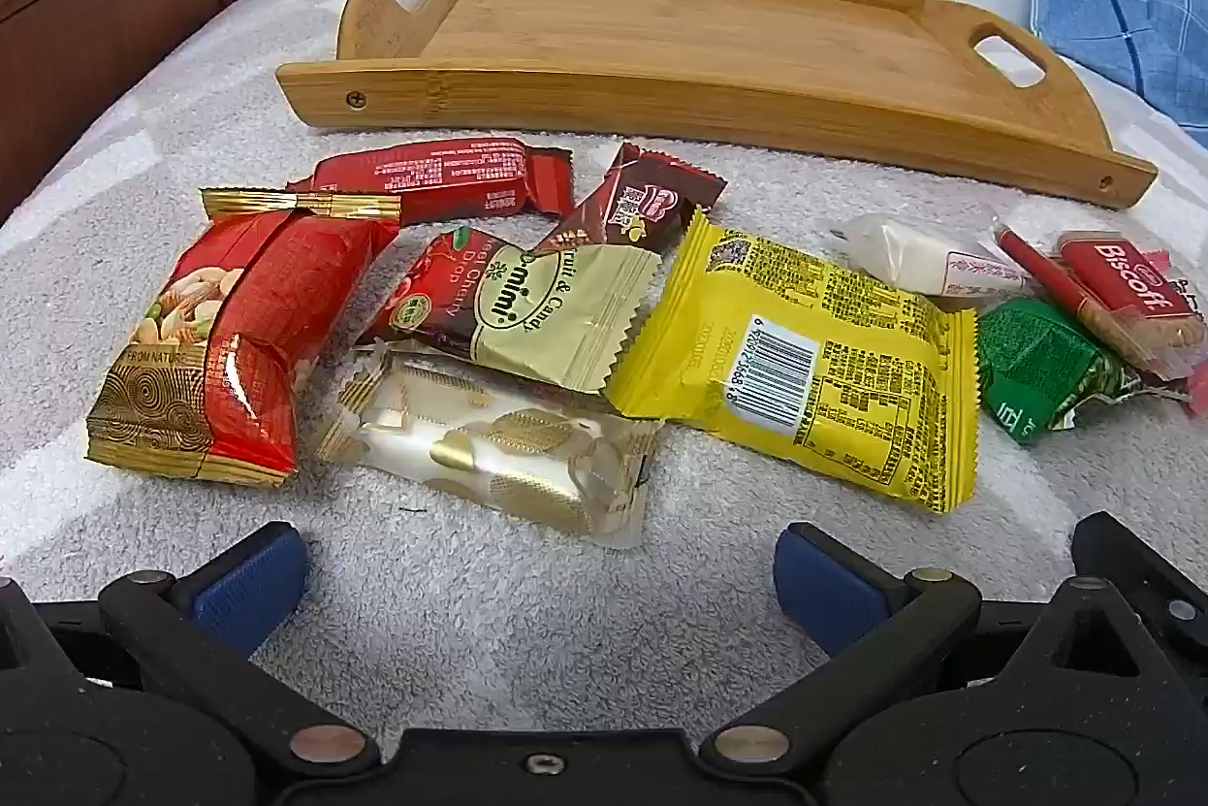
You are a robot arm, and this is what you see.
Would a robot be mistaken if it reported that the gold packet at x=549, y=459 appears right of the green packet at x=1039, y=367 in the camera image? Yes
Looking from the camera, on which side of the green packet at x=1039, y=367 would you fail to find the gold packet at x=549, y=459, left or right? Right
